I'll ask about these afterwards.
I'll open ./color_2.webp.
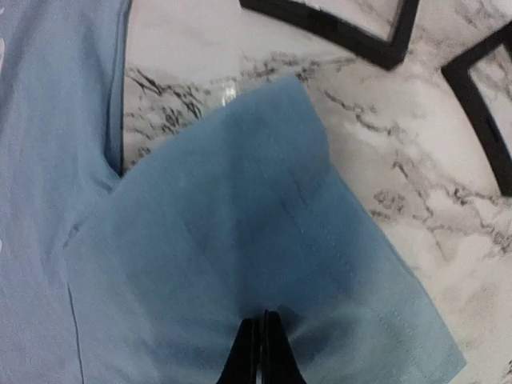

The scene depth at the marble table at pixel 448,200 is 9.5 centimetres.
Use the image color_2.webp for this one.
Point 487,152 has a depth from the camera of 9.3 centimetres.
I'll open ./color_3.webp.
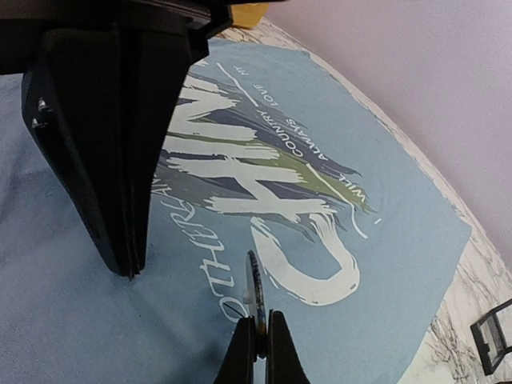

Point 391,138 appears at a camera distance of 44.3 centimetres.
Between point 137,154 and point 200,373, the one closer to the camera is point 137,154.
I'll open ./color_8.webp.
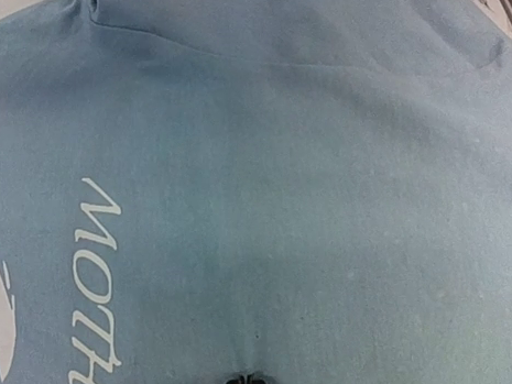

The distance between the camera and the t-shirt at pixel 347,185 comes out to 11.2 centimetres.
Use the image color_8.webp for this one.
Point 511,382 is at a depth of 9.0 centimetres.
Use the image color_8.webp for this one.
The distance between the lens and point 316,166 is 11.4 centimetres.
